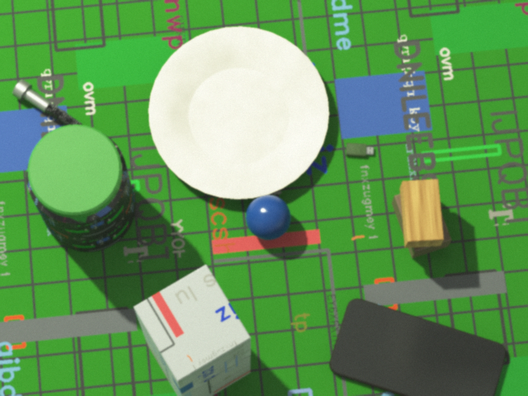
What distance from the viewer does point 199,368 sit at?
133.2cm

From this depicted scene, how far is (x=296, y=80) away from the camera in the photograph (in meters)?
1.595

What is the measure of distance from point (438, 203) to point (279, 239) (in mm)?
160

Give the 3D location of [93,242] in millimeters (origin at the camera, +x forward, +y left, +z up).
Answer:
(1522, 159, -42)

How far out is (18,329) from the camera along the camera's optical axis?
1.544 m

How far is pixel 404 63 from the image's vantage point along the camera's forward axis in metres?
1.613

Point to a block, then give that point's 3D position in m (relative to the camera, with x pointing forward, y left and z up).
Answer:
(421,213), at (1.514, -0.147, -0.014)

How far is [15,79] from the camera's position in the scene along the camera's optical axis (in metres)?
1.604

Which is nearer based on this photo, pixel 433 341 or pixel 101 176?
pixel 101 176

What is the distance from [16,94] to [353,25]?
33.9cm

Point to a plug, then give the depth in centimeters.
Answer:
[358, 149], 158.5 centimeters

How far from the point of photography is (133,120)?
159.5cm

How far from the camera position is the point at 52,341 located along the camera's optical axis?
1541 mm

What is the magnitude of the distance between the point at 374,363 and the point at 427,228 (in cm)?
13.7

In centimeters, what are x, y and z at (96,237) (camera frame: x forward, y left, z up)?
(150.2, 15.5, -3.6)

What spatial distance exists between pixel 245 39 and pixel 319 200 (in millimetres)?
176

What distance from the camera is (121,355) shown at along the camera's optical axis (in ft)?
5.048
